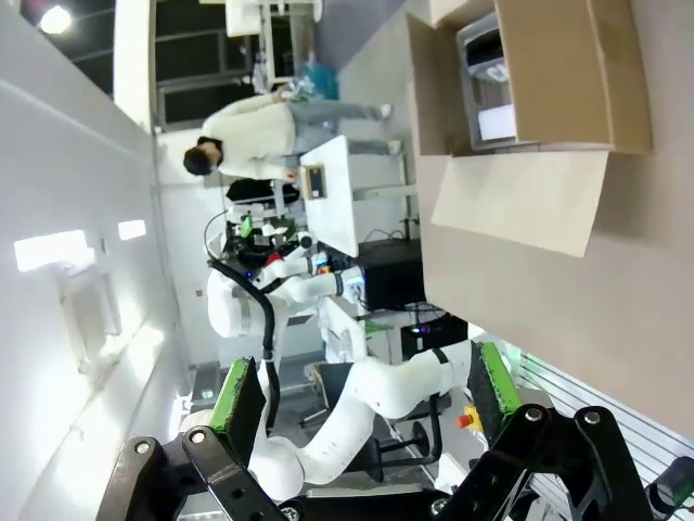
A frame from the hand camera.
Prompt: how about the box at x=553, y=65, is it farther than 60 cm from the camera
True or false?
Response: False.

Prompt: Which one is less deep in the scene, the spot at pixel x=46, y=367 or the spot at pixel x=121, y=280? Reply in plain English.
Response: Pretty sure it's the spot at pixel x=46, y=367.

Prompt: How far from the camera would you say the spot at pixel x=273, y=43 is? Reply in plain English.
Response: Its depth is about 502 cm.

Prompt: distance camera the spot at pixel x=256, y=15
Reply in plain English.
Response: Estimated at 415 cm.

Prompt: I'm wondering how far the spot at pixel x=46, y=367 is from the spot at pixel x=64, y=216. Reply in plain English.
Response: 107 cm or so.

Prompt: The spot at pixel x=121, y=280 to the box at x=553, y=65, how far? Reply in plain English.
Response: About 364 cm, straight-line.

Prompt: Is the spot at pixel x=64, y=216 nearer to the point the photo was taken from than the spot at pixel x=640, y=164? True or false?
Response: False.

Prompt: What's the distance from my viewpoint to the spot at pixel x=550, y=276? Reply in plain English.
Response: Estimated at 60 cm.

